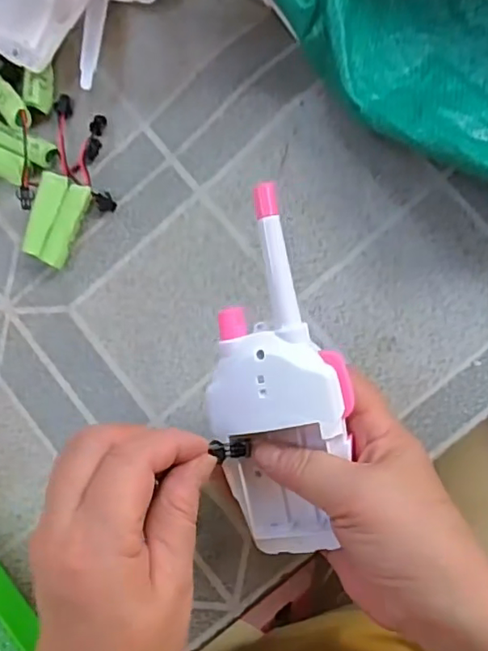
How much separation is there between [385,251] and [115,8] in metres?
0.224

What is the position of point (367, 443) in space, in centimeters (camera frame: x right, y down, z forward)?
(5.9, 5.7, 26.4)

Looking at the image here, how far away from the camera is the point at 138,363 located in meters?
0.351

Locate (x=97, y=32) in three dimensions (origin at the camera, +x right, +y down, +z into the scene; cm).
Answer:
(-8.6, -16.6, 38.3)

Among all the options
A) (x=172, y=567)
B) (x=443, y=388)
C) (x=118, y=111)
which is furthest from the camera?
(x=118, y=111)

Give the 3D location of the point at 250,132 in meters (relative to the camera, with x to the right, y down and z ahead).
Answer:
(0.004, -0.109, 0.371)

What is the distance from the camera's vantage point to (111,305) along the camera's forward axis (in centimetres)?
36.3

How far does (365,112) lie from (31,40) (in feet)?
0.659

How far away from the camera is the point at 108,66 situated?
15.65 inches

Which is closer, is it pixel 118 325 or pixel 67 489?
pixel 67 489

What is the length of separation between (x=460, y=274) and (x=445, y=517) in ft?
0.501

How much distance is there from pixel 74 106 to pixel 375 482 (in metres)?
0.304

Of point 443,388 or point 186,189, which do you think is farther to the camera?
point 186,189

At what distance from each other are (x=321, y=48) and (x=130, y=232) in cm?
14.7

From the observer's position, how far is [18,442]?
353mm

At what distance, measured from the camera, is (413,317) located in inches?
13.02

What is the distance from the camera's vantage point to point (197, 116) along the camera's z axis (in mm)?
381

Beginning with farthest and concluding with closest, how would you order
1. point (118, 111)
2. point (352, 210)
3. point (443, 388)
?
1. point (118, 111)
2. point (352, 210)
3. point (443, 388)

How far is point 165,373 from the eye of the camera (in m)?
0.347

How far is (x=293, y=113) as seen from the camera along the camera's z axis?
0.368 meters

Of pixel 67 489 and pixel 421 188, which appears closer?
pixel 67 489

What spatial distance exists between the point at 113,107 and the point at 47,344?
15.3 cm

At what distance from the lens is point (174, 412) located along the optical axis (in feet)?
1.120
